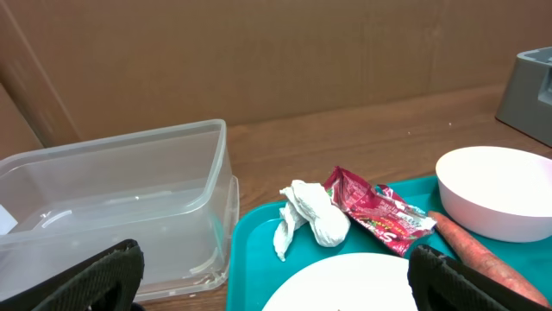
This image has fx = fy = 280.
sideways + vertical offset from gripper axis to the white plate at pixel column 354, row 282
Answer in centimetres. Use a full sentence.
In the gripper frame, pointing the fingers straight at the white plate at pixel column 354, row 282 calls for a shift of 6.9 centimetres to the right and 13.6 centimetres down.
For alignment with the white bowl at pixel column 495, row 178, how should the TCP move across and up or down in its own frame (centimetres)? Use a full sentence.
The alignment correction needed for the white bowl at pixel column 495, row 178 in gripper coordinates is 25.1 centimetres to the right and 9.1 centimetres down.
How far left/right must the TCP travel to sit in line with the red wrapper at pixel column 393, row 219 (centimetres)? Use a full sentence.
Seen from the wrist camera, the red wrapper at pixel column 393, row 219 is offset from the fingertips by 11.8 centimetres to the right.
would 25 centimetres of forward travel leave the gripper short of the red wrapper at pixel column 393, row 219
no
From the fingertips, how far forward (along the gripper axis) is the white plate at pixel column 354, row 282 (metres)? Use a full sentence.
The approach-axis offset between the TCP and the white plate at pixel column 354, row 282 is 0.102 metres.
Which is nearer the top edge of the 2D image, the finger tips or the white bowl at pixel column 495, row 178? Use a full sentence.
The white bowl at pixel column 495, row 178 is nearer the top of the 2D image than the finger tips.
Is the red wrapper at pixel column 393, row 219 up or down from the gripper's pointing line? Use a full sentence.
In gripper coordinates, the vertical direction toward the red wrapper at pixel column 393, row 219 is down.
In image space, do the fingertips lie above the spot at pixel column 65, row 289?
Yes.
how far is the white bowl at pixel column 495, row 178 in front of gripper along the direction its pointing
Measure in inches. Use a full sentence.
Measured along the approach axis, the fingertips are short of the white bowl at pixel column 495, row 178 by 8.1 inches.
